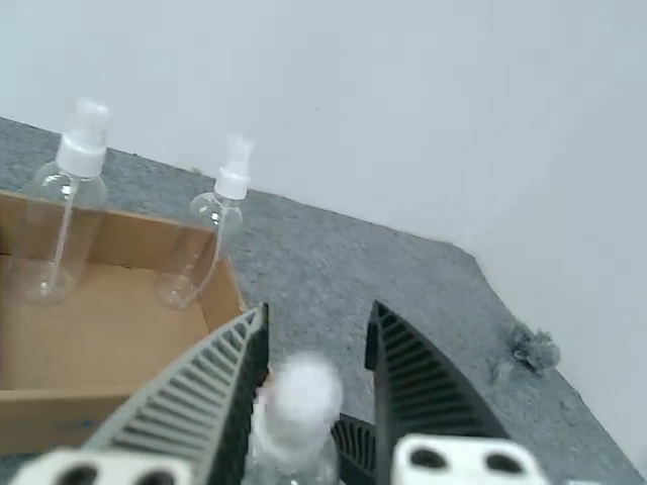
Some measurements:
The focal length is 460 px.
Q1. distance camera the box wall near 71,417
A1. 27.0 centimetres.

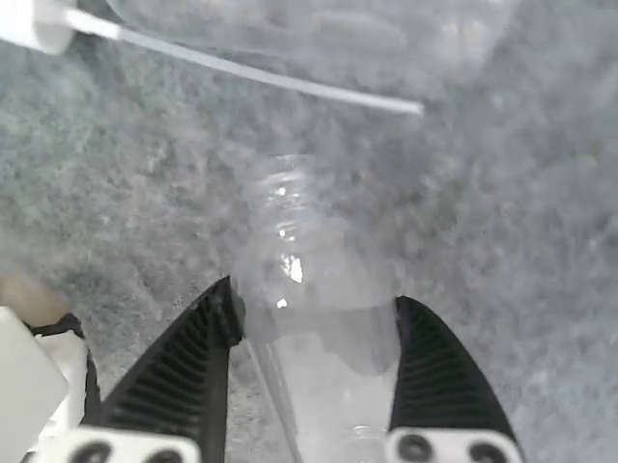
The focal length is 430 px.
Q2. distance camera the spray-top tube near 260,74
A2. 14.3 centimetres.

